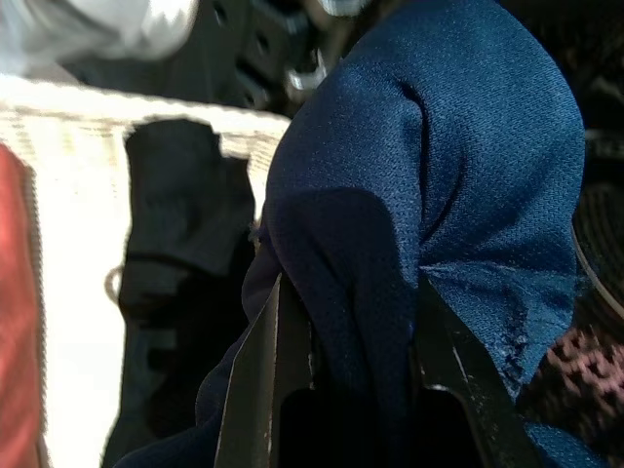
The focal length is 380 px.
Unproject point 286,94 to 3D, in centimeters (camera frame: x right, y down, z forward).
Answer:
(-1.6, -9.4, 25.7)

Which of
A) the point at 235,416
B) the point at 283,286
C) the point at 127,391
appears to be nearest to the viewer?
the point at 235,416

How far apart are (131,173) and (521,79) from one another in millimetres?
228

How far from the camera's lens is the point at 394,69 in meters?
0.090

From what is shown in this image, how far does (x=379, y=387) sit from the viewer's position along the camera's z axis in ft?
0.256

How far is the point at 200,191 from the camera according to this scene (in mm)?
255

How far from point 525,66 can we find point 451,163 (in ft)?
0.103

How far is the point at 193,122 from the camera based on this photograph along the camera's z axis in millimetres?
245

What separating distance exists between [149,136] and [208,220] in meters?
0.064

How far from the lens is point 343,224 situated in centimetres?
8.5

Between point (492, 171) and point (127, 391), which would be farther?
point (127, 391)

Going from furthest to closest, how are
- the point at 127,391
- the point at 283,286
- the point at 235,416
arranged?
the point at 127,391, the point at 283,286, the point at 235,416

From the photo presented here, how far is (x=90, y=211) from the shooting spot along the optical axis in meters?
0.273

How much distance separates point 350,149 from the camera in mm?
87

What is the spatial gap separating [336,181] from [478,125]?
3.6 cm

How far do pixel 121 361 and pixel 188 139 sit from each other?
153 millimetres

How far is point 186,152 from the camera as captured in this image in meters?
0.248

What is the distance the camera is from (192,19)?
0.231 meters

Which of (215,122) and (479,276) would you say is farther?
(215,122)

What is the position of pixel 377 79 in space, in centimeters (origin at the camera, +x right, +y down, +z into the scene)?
(1.6, -3.6, 9.1)

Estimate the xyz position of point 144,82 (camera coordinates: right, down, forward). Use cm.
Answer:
(-12.1, -11.0, 27.8)

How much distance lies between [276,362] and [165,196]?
19.7 centimetres

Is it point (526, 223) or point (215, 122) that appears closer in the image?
point (526, 223)
